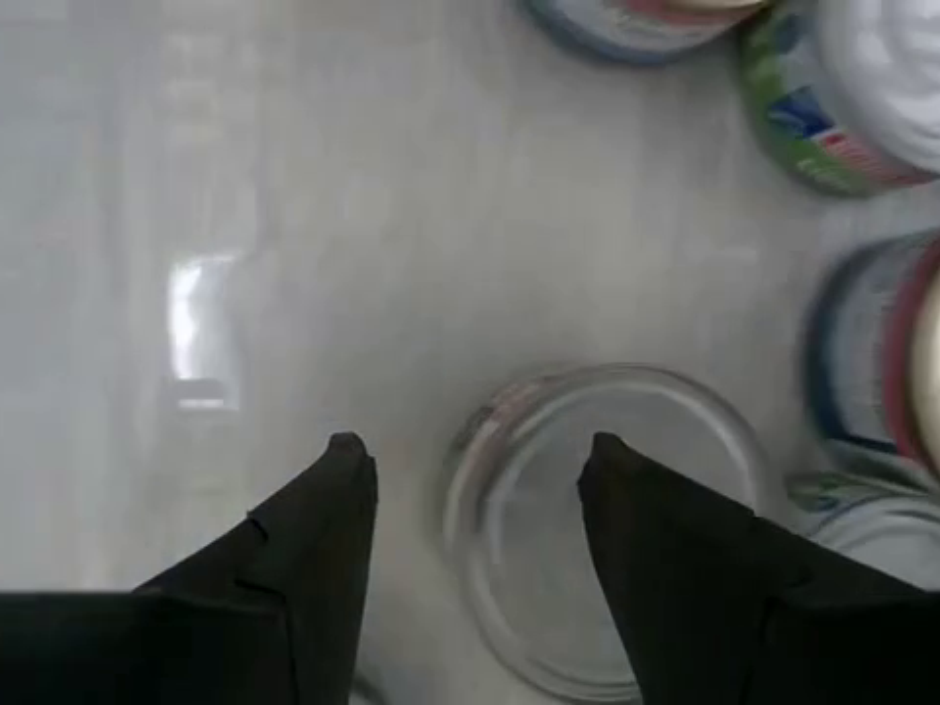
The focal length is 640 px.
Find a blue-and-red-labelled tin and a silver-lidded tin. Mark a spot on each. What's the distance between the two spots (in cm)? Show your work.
Blue-and-red-labelled tin: pixel (635, 30), depth ≈ 16.6 cm
Silver-lidded tin: pixel (923, 341), depth ≈ 15.7 cm
Gap across the image ≈ 10.7 cm
Depth gap = 16.6 − 15.7 = 0.9 cm
Straight-line distance = √(gap across the image² + depth gap²) = √(10.7² + 0.9²) = 10.7 cm
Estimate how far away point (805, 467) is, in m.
0.199
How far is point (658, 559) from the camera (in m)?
0.077
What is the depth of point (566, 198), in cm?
18.6
